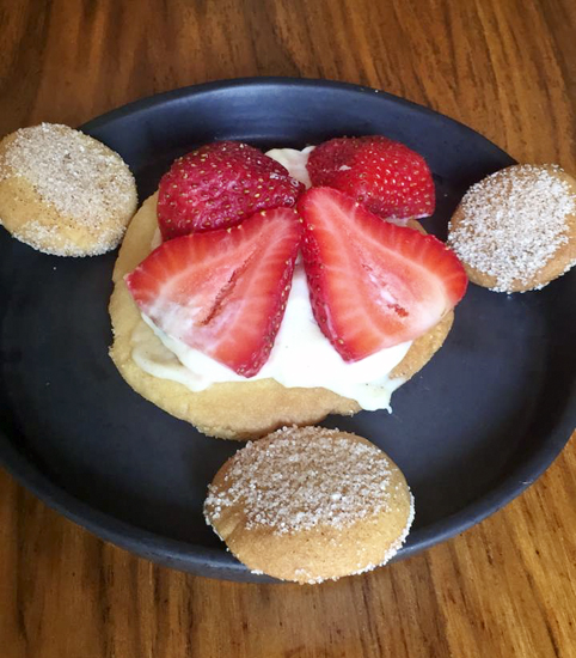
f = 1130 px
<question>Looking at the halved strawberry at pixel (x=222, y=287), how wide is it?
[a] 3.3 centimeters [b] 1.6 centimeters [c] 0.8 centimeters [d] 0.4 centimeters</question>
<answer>[a]</answer>
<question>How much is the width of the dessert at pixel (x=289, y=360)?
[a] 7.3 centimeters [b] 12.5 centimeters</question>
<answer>[a]</answer>
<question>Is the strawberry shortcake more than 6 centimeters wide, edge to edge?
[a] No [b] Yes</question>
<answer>[b]</answer>
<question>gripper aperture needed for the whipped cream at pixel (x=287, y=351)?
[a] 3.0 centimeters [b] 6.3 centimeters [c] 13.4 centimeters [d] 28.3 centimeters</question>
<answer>[b]</answer>
